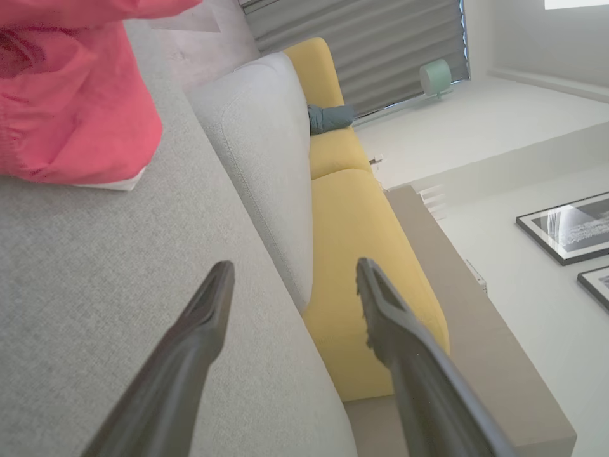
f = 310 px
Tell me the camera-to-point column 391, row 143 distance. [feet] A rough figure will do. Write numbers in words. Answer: nine feet
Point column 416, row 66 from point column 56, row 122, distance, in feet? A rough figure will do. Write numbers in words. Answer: thirteen feet
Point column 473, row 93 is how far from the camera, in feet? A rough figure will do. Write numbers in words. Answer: ten feet
